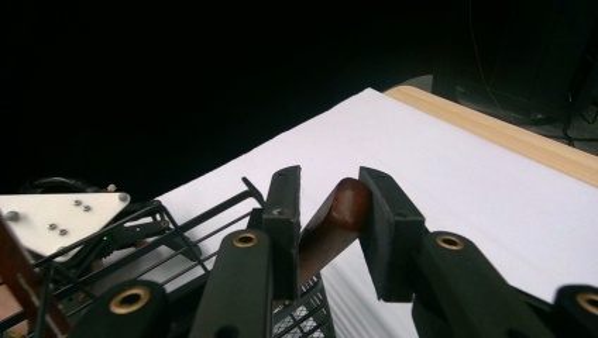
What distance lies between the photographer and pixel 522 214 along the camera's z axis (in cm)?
28.5

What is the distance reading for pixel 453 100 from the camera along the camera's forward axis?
1.459m

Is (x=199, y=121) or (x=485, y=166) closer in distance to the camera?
(x=485, y=166)

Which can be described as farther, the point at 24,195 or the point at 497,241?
the point at 497,241

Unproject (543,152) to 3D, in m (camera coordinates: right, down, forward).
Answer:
(0.295, -0.020, 0.363)

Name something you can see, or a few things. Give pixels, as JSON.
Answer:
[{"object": "brown wooden handle", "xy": [332, 224]}]

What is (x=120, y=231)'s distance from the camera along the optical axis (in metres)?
0.267

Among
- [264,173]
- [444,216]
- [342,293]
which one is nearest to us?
[342,293]

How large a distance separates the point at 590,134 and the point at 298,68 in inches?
49.03

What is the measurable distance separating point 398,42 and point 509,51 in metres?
0.442

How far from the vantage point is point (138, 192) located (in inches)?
39.42

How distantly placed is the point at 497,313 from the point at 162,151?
3.411ft

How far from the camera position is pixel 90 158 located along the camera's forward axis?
2.882ft

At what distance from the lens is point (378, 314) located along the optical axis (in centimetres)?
24.3

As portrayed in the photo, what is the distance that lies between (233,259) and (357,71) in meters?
1.277

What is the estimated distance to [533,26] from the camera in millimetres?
1134

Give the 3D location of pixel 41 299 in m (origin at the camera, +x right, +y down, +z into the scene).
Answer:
(-0.111, 0.056, 0.132)

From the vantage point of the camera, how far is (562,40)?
110.8cm
